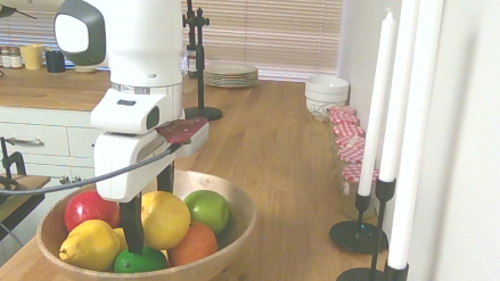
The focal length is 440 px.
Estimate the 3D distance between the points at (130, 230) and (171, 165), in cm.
11.6
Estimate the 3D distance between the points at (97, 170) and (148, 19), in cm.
17.7
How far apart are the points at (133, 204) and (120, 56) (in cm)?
17.8
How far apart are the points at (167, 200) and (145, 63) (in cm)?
22.6
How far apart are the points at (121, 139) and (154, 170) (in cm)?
8.9
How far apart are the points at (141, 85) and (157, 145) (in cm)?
8.6
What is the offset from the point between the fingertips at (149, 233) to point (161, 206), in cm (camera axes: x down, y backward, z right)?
-3.3, -3.1, 0.8
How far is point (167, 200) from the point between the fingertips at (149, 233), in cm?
5.3
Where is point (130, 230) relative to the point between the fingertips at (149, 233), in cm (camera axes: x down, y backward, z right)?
-1.8, 6.0, -0.8
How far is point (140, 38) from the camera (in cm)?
49.9
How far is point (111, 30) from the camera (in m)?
0.512
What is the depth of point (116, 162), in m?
0.486
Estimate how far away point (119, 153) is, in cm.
48.6
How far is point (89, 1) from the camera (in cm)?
52.8
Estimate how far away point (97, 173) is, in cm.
49.3
